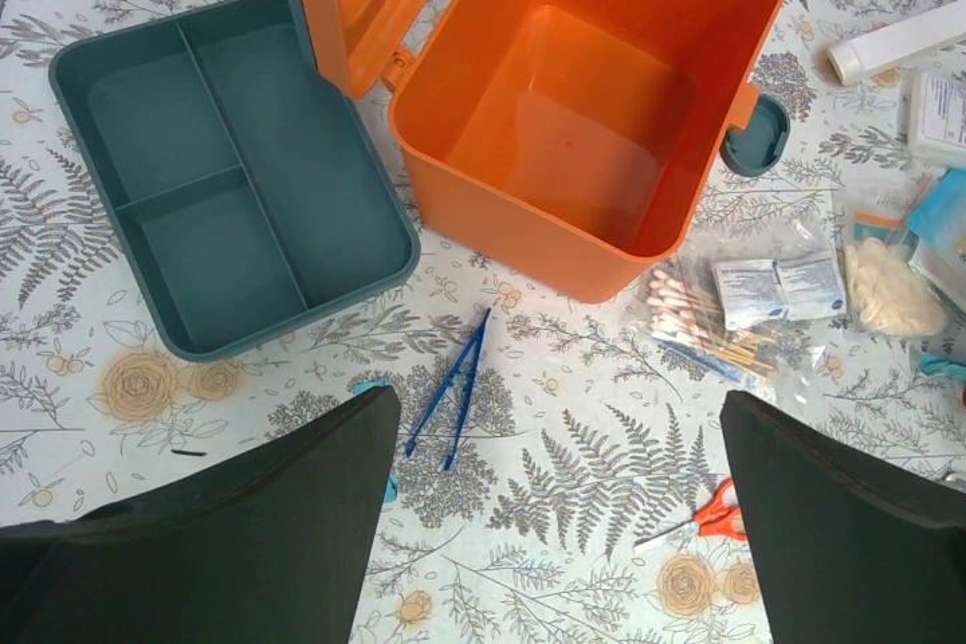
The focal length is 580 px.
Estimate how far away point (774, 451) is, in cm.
11.2
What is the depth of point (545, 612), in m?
0.362
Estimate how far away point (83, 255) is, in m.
0.352
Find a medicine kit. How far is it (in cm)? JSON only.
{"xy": [573, 101], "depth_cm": 42.6}
